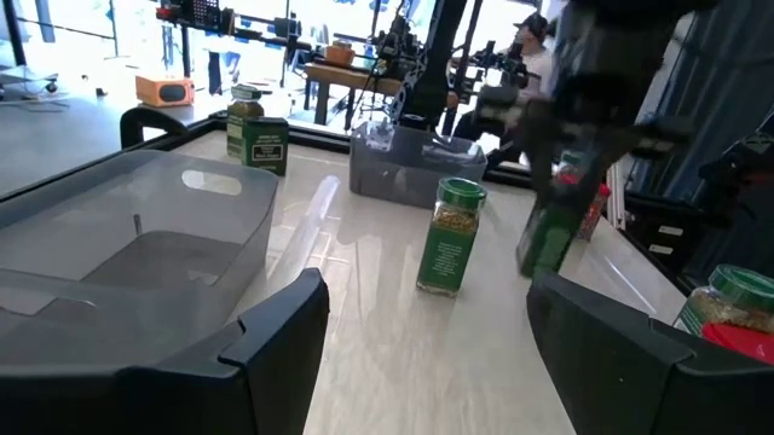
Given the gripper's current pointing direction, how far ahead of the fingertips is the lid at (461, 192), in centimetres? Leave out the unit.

26.8

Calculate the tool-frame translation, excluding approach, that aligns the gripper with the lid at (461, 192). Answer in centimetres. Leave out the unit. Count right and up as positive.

[5.7, -4.6]

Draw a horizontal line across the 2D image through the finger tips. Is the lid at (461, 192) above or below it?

above

